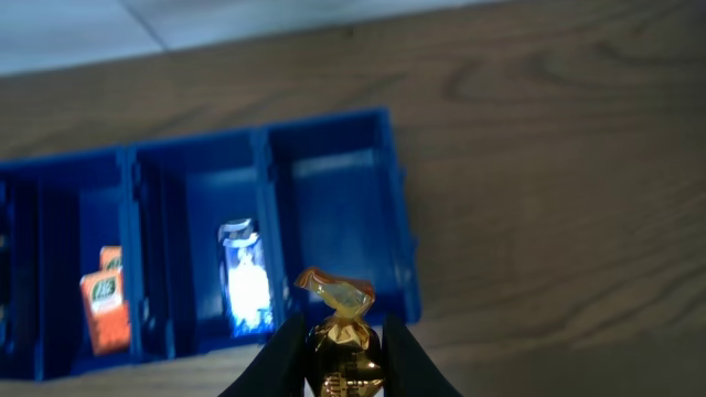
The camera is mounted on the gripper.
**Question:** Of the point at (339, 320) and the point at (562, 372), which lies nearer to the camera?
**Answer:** the point at (339, 320)

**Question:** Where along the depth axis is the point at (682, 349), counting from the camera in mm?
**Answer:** ~326 mm

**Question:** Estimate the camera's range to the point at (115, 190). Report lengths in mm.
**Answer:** ~337 mm

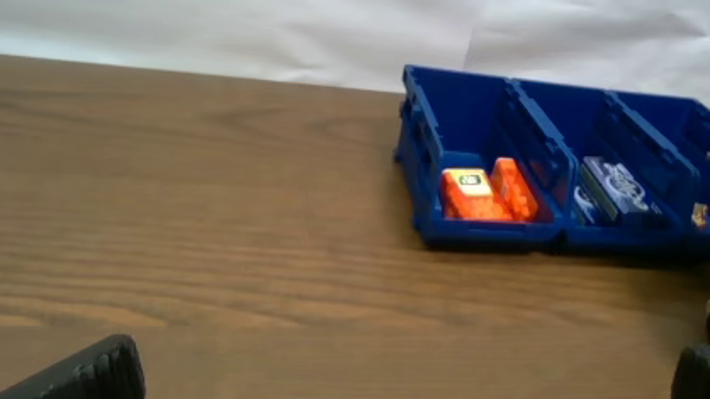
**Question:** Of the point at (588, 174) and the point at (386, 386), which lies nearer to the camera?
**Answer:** the point at (386, 386)

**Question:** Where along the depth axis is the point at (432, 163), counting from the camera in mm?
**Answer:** ~383 mm

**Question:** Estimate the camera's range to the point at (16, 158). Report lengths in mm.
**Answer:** ~428 mm

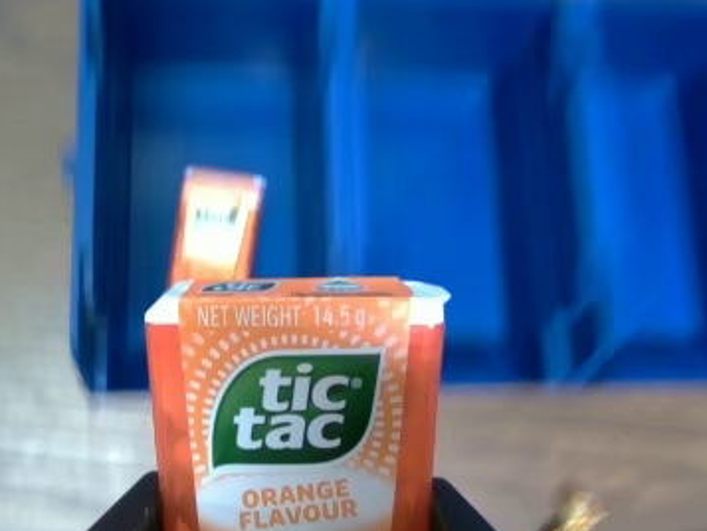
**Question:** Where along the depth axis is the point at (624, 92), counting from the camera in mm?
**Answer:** ~362 mm

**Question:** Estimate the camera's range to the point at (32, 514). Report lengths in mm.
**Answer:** ~268 mm

